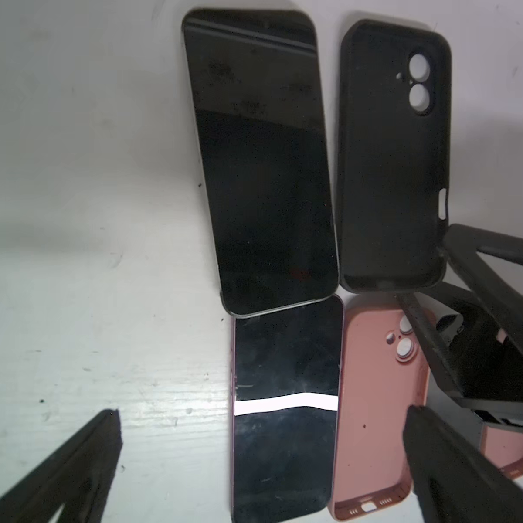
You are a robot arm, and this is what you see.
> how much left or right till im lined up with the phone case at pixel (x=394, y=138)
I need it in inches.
3.3 in right, approximately.
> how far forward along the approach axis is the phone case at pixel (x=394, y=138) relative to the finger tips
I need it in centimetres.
Looks like 14.1 cm.
